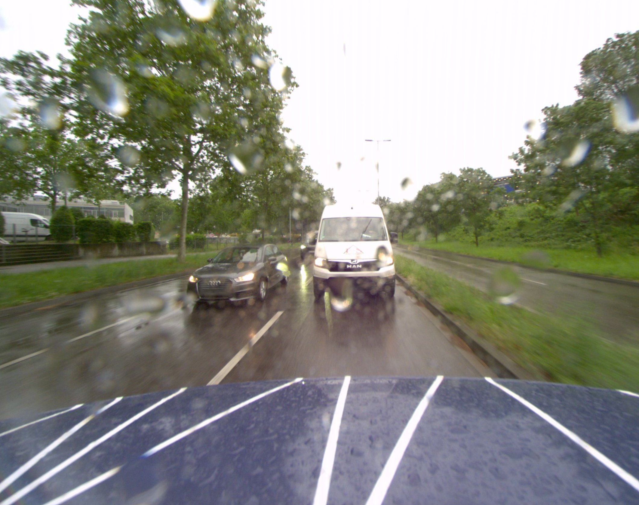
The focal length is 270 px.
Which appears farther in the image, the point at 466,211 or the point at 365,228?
the point at 466,211

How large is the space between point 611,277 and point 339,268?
11084 millimetres

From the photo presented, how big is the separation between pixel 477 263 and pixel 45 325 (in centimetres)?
1941

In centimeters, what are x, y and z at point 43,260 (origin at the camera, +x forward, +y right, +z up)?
(1847, -1637, -42)

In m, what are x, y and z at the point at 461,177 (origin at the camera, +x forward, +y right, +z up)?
(27.75, 15.52, 8.07)

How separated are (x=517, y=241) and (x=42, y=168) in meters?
51.7

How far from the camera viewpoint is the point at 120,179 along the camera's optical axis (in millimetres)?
15755

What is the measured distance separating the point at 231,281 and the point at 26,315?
4.92m

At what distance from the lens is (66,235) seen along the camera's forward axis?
20.8 metres

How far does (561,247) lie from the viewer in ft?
63.1

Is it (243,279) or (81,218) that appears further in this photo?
(81,218)

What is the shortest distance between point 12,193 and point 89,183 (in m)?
30.9

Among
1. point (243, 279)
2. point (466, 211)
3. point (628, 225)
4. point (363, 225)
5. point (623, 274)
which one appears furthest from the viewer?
point (466, 211)

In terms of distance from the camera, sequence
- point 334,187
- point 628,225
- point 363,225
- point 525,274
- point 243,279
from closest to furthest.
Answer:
1. point 243,279
2. point 363,225
3. point 525,274
4. point 628,225
5. point 334,187

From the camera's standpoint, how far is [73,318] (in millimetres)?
6933

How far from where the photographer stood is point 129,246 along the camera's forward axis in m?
24.4

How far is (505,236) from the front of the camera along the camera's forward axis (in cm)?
3072

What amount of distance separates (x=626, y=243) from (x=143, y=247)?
3618 centimetres

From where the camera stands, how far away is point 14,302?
7768 millimetres

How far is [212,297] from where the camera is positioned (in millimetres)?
6245

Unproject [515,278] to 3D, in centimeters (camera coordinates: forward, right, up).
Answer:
(1044, 806, -109)

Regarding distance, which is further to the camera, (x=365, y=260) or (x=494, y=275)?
(x=494, y=275)

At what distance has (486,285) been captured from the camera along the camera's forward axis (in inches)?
351
